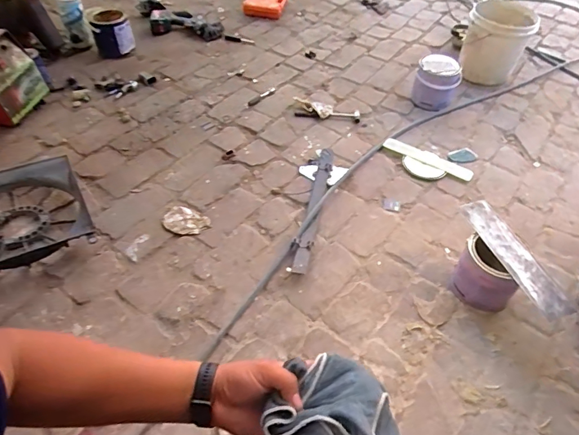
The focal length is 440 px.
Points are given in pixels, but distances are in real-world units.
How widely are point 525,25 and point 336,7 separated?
946 mm

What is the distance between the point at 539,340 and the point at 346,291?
0.483 metres

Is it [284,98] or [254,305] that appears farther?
[284,98]

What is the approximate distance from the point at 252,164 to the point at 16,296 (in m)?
0.773

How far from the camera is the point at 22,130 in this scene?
154.4 cm

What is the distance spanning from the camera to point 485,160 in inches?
60.40

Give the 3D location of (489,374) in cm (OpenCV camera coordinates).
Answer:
(46.4, 36.4, 101.8)

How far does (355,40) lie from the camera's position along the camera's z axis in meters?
2.033

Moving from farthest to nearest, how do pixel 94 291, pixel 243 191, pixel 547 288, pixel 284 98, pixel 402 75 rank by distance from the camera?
pixel 402 75 > pixel 284 98 > pixel 243 191 > pixel 94 291 > pixel 547 288

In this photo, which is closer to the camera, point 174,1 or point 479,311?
point 479,311

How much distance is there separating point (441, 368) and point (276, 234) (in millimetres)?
547

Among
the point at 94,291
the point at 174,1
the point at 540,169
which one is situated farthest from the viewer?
the point at 174,1

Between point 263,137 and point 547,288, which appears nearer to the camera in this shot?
point 547,288

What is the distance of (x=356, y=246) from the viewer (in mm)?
1253

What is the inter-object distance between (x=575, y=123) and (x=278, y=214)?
124.8 centimetres

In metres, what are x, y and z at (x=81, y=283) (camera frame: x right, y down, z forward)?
(-0.534, 0.169, 1.129)

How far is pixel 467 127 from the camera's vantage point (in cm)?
164.9

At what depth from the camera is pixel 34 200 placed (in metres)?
1.328

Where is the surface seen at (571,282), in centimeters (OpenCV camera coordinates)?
(77.0, 17.6, 119.6)

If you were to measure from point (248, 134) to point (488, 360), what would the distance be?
3.368 ft

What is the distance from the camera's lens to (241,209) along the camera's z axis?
4.292 ft

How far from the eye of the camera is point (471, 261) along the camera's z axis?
110.6 centimetres

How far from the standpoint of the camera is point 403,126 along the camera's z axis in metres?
1.643
